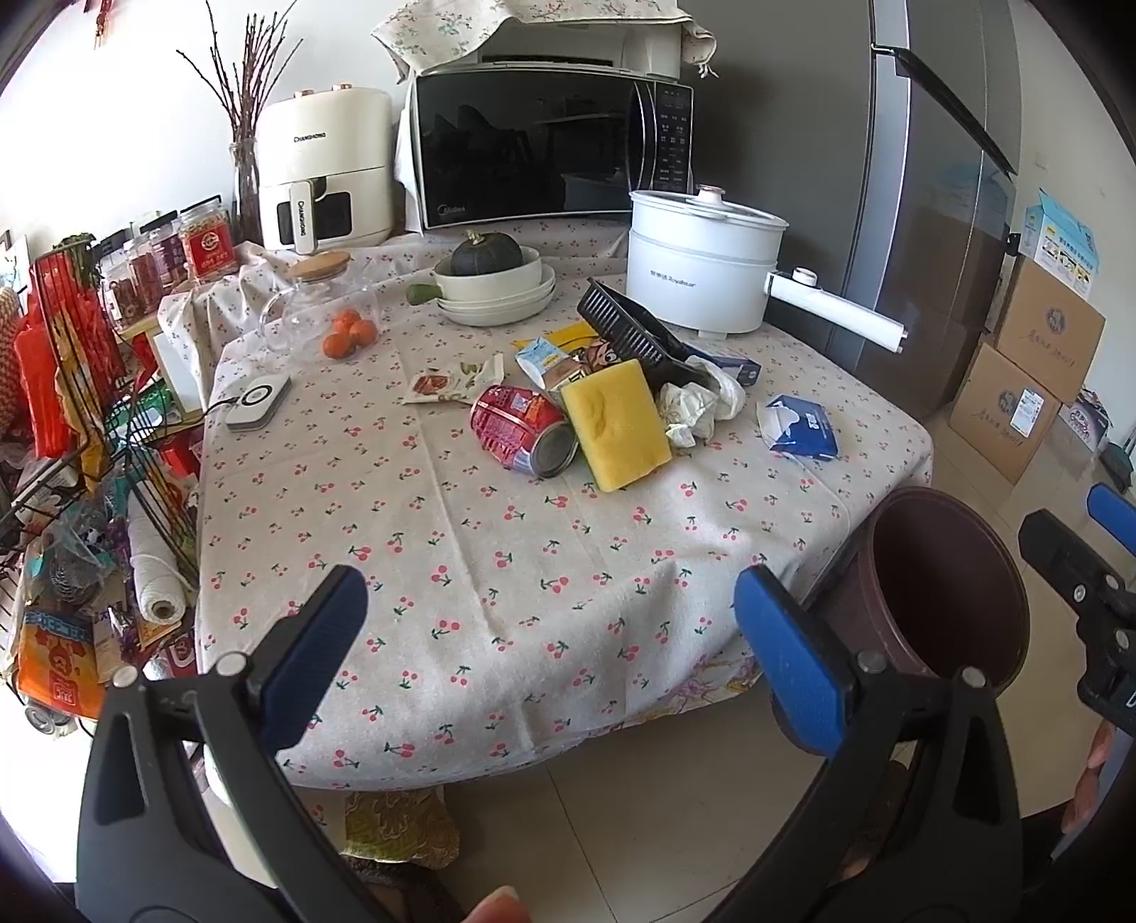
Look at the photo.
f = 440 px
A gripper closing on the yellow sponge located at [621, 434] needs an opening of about 0.065 meters.
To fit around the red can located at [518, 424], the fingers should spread 0.064 meters.
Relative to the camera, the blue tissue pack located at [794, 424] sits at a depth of 0.363 meters.
